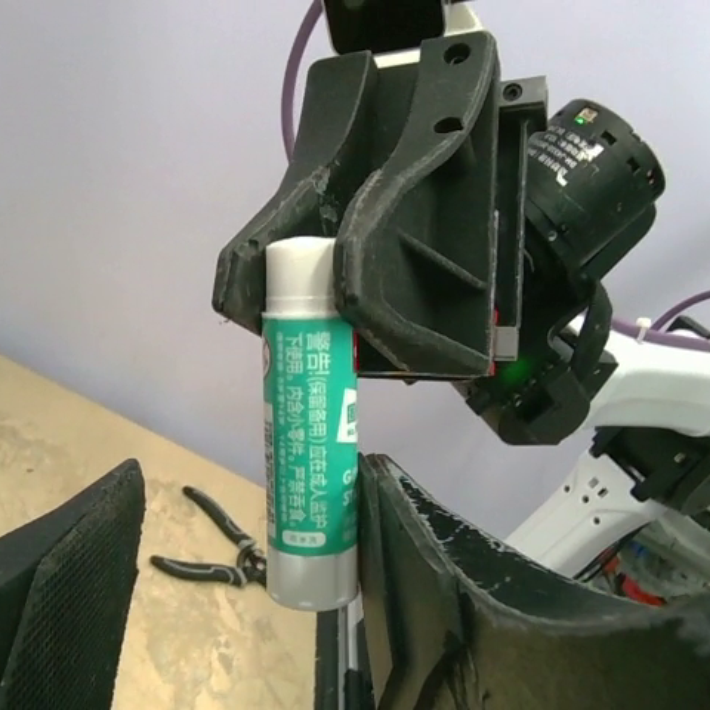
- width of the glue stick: 0.018 meters
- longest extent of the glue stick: 0.073 meters
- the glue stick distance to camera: 0.121 meters
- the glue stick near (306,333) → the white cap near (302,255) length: 0.015 meters
